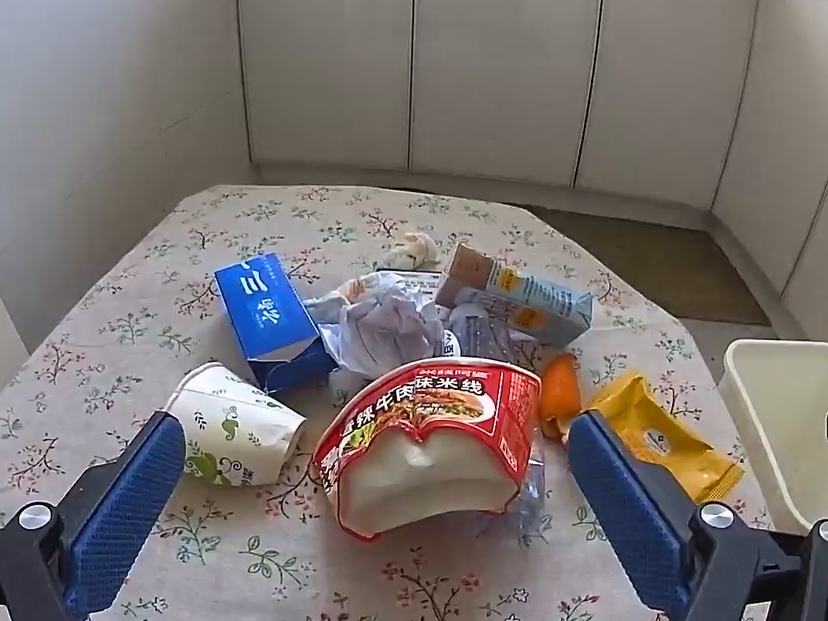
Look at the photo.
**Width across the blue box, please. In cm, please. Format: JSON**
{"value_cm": 5.3}

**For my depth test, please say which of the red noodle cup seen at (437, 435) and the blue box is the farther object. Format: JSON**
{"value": "blue box"}

